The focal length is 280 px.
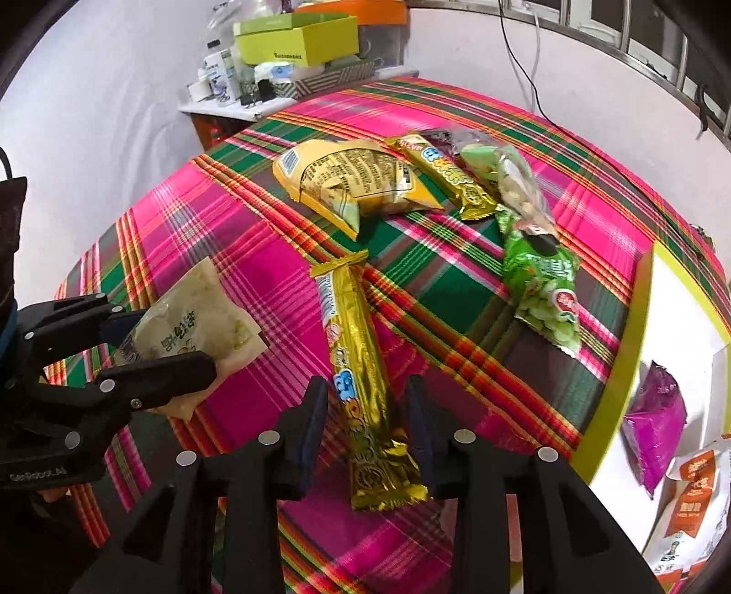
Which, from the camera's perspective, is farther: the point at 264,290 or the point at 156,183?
the point at 156,183

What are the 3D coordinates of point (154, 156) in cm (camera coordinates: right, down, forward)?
(-82.4, -60.8, 74.4)

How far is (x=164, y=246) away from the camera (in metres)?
0.207

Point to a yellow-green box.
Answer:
(635, 329)

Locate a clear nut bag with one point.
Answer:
(516, 183)

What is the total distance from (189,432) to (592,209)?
0.376 metres

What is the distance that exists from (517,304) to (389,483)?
0.115m

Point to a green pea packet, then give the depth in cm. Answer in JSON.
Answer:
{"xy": [544, 293], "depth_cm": 12.8}

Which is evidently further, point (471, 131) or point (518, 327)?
point (471, 131)

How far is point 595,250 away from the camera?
0.171 metres

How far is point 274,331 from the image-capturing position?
0.154 meters

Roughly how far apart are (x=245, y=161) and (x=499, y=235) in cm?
27.5

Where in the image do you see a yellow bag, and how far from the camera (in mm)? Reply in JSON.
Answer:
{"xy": [357, 183], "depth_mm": 149}

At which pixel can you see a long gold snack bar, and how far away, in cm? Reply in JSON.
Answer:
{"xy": [361, 366], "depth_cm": 11.4}

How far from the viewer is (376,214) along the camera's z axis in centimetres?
17.7

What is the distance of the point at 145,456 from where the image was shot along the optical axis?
11.6cm

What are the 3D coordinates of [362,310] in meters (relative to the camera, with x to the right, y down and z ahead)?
(-0.001, 0.000, 0.132)

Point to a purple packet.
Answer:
(654, 425)

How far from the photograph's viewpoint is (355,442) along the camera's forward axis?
0.336ft

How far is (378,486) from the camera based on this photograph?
0.092 m

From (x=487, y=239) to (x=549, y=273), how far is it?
0.063 metres

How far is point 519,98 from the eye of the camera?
1.442 ft

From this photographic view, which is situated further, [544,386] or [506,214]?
[506,214]
